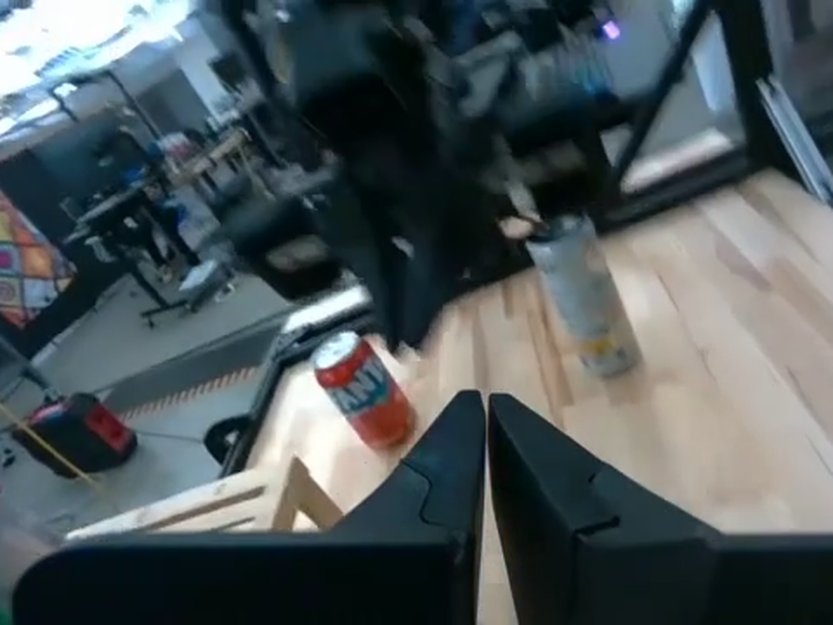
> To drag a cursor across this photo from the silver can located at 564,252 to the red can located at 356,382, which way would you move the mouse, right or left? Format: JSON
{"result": "left"}
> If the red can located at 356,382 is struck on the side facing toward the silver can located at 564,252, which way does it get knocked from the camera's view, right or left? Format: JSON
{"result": "left"}
